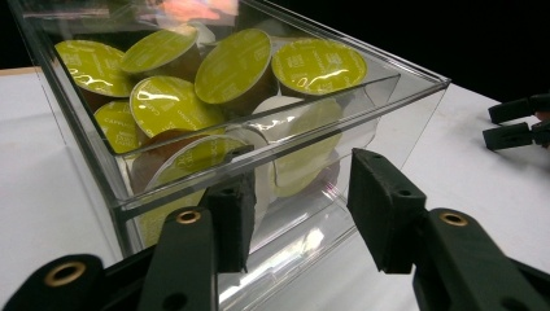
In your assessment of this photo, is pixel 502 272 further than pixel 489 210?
No

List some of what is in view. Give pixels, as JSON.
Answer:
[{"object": "capsules", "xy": [234, 64]}]

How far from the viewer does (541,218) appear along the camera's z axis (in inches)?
10.49

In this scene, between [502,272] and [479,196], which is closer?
[502,272]

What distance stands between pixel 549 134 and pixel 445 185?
0.445 feet

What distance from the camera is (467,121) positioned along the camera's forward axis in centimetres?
43.2

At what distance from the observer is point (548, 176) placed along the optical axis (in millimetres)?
320

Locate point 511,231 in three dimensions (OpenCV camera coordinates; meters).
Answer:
(0.213, 0.068, 0.250)

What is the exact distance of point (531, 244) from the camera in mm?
240

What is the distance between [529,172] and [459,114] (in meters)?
0.155

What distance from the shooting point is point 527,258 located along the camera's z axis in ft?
0.744

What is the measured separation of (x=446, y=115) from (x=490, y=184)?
0.174m

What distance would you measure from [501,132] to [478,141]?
0.108 ft

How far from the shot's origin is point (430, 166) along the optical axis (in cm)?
32.1

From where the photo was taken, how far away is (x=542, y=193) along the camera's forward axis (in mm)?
295

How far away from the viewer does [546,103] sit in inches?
14.64

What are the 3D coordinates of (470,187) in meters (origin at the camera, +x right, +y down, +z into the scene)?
(0.208, 0.034, 0.295)
